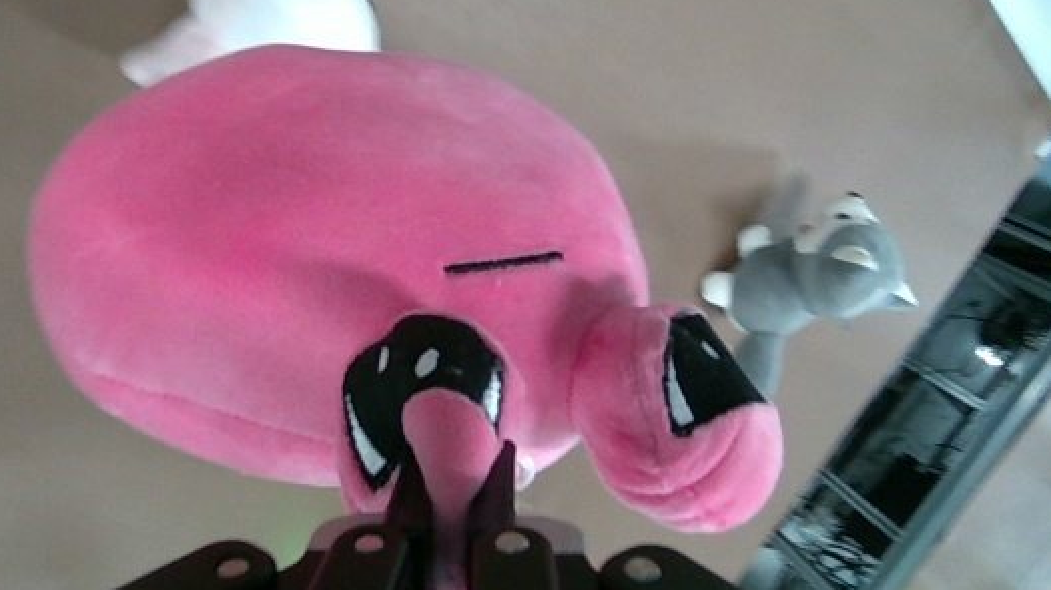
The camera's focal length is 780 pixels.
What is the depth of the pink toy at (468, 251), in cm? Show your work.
Actual span ~ 11.9 cm
Edge pixels: (286, 481), (568, 126)
Apparent span = sqrt((568 - 286)**2 + (481 - 126)**2) = 453 px
Depth = focal length * actual span / apparent span = 780 * 11.9 / 453 = 20.5 cm
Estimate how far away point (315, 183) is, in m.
0.19
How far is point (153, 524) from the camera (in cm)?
67.0
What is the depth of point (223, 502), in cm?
69.8
